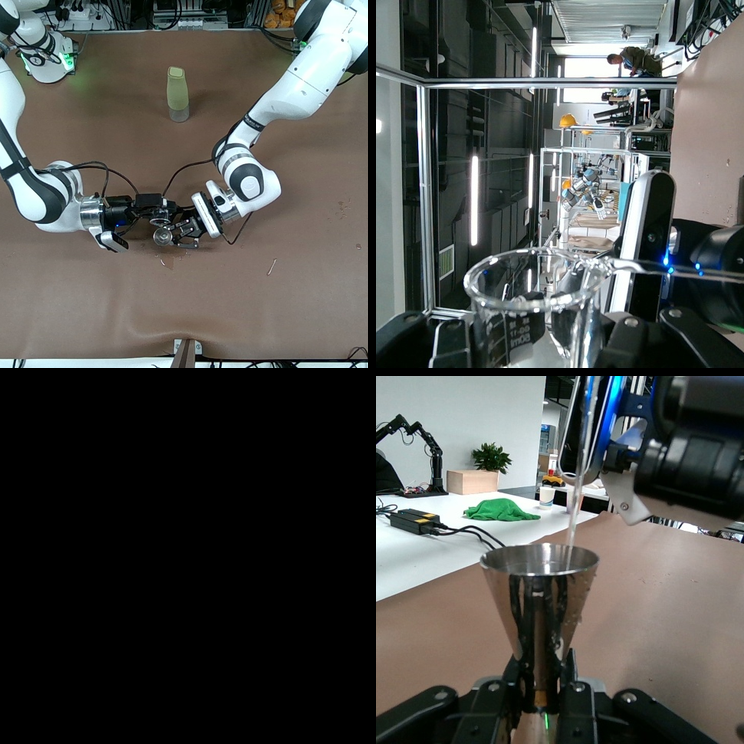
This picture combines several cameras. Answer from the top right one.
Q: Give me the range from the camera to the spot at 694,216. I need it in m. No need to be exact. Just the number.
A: 0.86
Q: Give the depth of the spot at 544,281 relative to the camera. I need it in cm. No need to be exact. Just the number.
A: 14
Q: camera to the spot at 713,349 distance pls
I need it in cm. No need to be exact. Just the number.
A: 8
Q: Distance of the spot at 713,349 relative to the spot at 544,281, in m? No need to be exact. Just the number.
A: 0.07
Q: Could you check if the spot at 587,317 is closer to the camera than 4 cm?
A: No.
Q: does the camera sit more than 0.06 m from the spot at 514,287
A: Yes.
